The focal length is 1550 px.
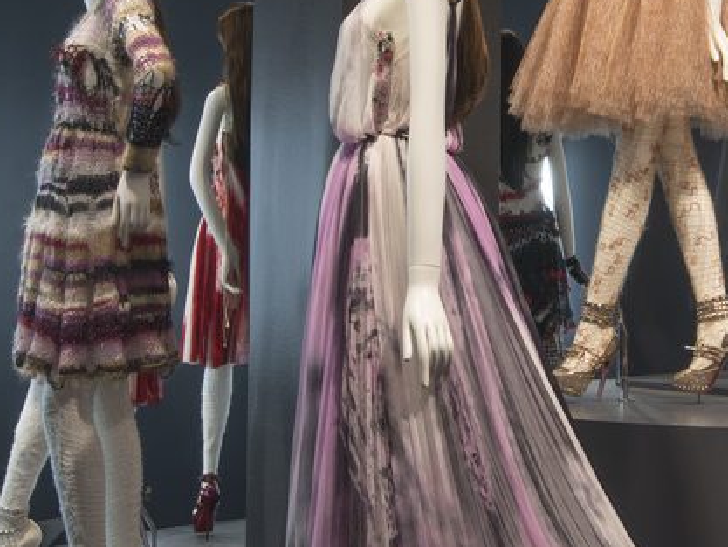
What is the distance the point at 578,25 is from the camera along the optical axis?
327 cm

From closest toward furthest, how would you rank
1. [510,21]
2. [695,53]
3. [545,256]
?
[695,53] → [545,256] → [510,21]

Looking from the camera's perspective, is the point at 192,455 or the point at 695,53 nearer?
the point at 695,53

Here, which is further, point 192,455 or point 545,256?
point 192,455

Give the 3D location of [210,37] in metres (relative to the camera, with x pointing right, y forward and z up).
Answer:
(-0.62, 6.66, 0.99)

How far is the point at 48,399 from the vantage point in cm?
341

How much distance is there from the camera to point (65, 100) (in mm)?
3354

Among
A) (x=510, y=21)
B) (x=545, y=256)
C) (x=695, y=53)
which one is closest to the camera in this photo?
(x=695, y=53)

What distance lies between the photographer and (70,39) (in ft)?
11.1

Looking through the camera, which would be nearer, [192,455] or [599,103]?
[599,103]

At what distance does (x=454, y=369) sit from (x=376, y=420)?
0.50 ft

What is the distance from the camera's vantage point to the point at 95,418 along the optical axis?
3.41 meters

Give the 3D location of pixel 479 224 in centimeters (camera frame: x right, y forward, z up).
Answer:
(20, 265, 8)

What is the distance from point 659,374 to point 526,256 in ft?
1.71

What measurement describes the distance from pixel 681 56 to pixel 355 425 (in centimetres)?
112

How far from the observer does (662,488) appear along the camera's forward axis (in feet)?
9.92

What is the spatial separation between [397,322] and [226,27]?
7.68ft

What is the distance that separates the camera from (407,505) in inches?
97.9

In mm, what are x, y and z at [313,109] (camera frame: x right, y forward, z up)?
(-101, 3357, 349)

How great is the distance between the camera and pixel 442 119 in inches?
98.7

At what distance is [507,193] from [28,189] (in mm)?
2458

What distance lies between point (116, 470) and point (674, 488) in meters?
1.18

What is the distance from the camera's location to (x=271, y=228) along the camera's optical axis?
3.56 meters
